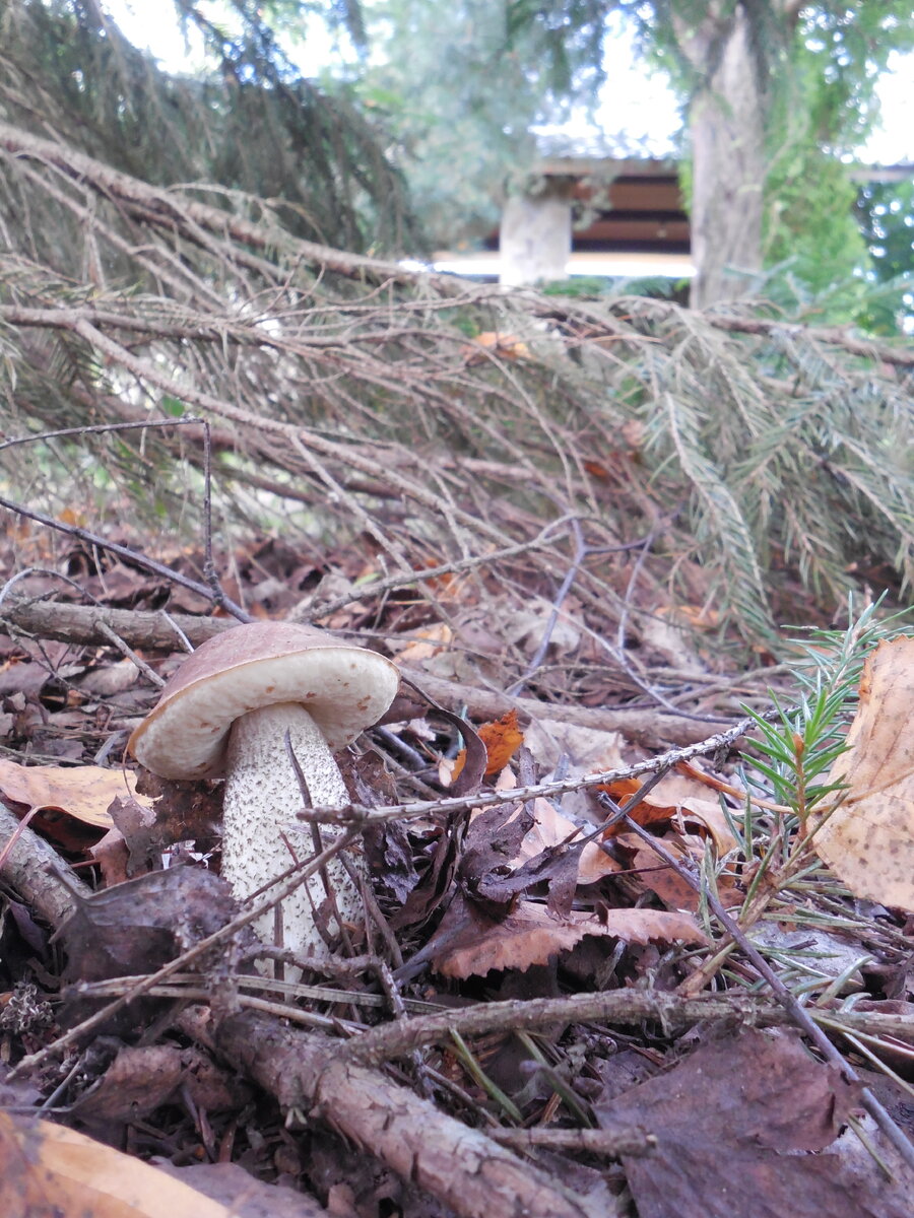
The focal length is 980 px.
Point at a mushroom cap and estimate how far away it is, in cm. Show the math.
Pixel: (258, 684)
Edges: (134, 731), (390, 660)
Span in pixels = √((390 - 134)² + (731 - 660)²) = 266 px
Physical span ≈ 8.1 cm
Distance from the camera = focal length × physical span / span in pixels = 980 × 8.1 / 266 = 29.8 cm
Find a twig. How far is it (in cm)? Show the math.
Pixel: (530, 792)
Edges: (300, 817), (754, 726)
Span in pixels = √((754 - 300)² + (817 - 726)²) = 463 px
Physical span ≈ 12.0 cm
Distance from the camera = focal length × physical span / span in pixels = 980 × 12.0 / 463 = 25.4 cm
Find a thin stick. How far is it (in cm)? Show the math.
Pixel: (190, 954)
Edges: (10, 1078), (355, 834)
Span in pixels = √((355 - 10)² + (1078 - 834)²) = 423 px
Physical span ≈ 10.4 cm
Distance from the camera = focal length × physical span / span in pixels = 980 × 10.4 / 423 = 24.1 cm
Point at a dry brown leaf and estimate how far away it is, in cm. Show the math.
Pixel: (553, 937)
Edges: (437, 956), (693, 920)
Span in pixels = √((693 - 437)² + (956 - 920)²) = 259 px
Physical span ≈ 7.7 cm
Distance from the camera = focal length × physical span / span in pixels = 980 × 7.7 / 259 = 29.1 cm
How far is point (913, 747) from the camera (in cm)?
24.9
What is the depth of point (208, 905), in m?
0.27
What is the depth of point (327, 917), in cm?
30.1
